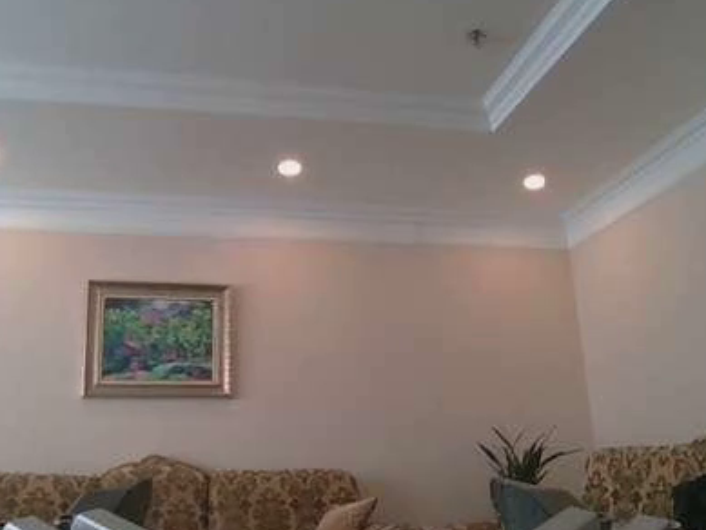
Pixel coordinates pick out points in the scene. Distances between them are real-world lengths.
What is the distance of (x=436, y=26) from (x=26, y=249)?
93.52 inches

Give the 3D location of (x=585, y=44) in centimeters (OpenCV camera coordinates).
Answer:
(90.5, -86.1, 295.6)

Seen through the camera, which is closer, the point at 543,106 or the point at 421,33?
the point at 421,33

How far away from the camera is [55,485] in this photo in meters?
3.105

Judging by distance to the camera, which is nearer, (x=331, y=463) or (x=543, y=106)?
(x=543, y=106)

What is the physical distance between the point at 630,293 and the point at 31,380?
10.692 ft

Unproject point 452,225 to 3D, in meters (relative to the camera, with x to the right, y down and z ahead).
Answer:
(0.602, -0.230, 4.464)

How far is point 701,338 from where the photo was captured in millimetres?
3531

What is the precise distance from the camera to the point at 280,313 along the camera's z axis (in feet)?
13.014

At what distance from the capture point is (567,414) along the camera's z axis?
4232 millimetres

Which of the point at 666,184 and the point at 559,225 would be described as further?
the point at 559,225

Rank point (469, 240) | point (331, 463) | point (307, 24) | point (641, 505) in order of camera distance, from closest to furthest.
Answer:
point (641, 505)
point (307, 24)
point (331, 463)
point (469, 240)

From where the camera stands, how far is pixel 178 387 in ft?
12.049

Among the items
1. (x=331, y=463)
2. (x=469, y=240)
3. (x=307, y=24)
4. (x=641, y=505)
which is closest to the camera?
(x=641, y=505)

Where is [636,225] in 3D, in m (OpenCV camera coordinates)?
(1.544, -0.205, 4.068)

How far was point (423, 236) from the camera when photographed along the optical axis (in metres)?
4.386

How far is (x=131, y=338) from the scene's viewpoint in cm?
368.9

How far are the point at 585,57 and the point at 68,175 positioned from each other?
254.3 centimetres

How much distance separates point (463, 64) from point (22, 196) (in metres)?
2.396

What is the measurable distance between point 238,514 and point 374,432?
951 millimetres

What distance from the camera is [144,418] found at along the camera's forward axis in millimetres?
3570

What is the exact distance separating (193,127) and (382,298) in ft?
4.926

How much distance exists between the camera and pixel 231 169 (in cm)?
374.1
